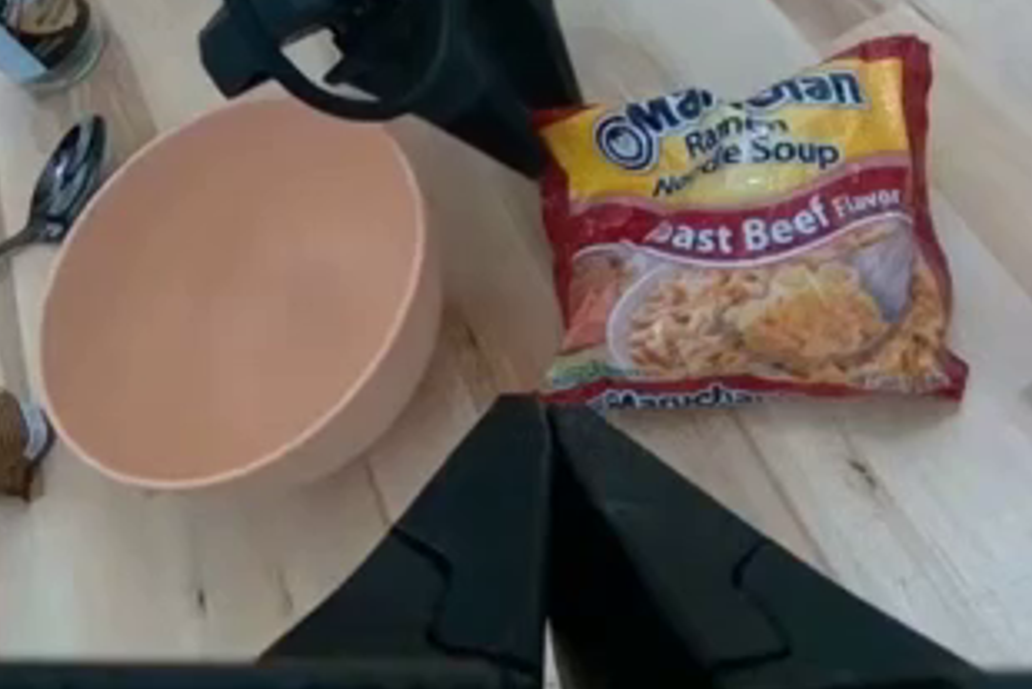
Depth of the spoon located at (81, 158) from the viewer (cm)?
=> approx. 49.8 centimetres
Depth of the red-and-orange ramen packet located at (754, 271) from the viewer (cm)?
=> approx. 32.5 centimetres
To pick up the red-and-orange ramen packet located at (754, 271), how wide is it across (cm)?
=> approx. 12.2 centimetres
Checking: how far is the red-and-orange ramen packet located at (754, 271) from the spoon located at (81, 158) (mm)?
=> approx. 317 millimetres
